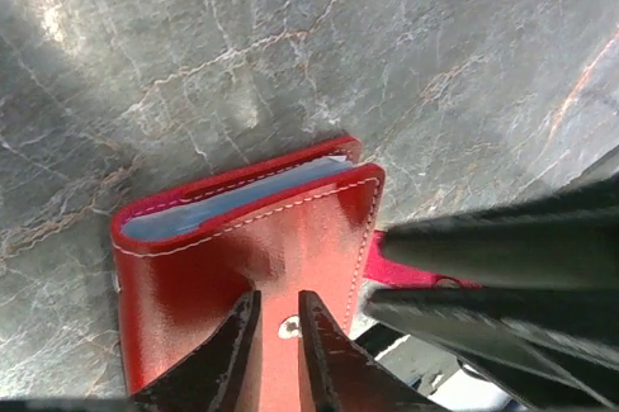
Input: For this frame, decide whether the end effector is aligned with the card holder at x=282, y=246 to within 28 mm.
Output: Yes.
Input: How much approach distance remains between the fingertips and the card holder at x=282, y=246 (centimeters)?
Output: 0.8 cm in the pointing direction.
